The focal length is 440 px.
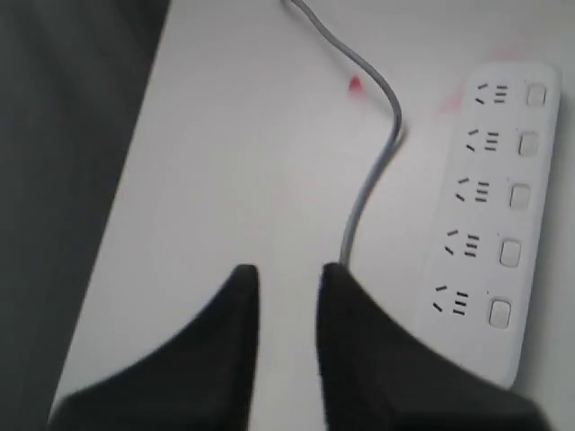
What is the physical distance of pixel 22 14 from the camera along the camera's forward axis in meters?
0.734

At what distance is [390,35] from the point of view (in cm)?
47.1

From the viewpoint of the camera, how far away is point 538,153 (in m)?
0.330

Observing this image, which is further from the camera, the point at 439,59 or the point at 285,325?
the point at 439,59

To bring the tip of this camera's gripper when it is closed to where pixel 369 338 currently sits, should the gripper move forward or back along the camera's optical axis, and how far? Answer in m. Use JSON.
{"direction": "back", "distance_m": 0.041}

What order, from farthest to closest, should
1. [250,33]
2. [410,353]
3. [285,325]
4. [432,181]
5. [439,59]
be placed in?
[250,33], [439,59], [432,181], [285,325], [410,353]

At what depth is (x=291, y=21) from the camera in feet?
1.788

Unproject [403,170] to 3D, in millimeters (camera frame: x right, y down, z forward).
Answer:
(108, -23, 405)

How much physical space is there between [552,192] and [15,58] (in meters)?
0.776

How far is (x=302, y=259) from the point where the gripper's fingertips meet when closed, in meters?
0.295

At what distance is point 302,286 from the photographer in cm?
10.1

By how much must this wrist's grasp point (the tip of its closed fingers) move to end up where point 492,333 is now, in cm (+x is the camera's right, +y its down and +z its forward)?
(13.7, 6.1, 18.0)

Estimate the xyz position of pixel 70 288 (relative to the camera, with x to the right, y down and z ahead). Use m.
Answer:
(-0.379, 0.164, 0.786)

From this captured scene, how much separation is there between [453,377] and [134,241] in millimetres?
491

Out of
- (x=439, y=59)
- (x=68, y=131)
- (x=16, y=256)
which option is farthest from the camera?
(x=68, y=131)

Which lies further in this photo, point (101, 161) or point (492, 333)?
point (101, 161)

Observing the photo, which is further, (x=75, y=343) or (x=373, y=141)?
(x=75, y=343)

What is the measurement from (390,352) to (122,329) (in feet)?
1.497

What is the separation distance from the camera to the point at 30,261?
72.5cm

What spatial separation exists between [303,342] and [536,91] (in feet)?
1.094

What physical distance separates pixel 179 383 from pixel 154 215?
0.475 m

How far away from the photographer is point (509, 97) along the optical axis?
1.162ft

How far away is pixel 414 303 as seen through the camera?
14.04 inches

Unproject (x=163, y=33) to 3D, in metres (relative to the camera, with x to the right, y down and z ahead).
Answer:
(-0.177, -0.235, 0.647)

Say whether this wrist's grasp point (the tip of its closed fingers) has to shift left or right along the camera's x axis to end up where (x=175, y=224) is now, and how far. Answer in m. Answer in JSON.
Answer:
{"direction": "left", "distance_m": 0.125}

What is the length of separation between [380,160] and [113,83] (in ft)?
2.230

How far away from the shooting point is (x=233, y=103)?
0.533m
